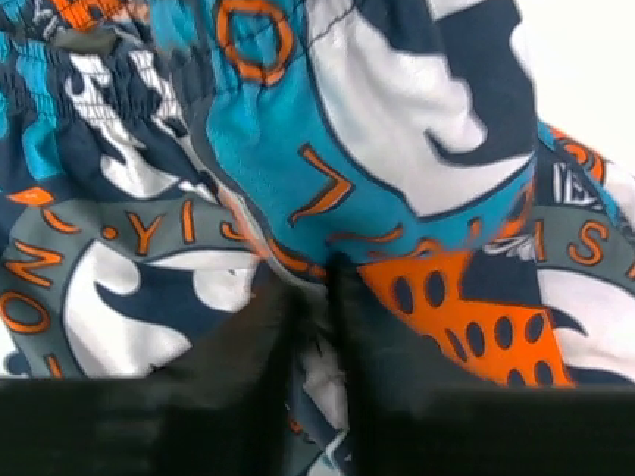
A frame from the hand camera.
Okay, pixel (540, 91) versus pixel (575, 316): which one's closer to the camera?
Pixel (575, 316).
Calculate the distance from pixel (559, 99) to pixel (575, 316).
They're about 13.4 cm apart.
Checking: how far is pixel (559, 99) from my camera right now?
Estimated at 31.7 cm.
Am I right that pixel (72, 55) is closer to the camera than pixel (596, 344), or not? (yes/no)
yes
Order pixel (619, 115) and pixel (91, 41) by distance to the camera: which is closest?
Pixel (91, 41) is closer.
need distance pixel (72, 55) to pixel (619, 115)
It's about 28.2 cm.
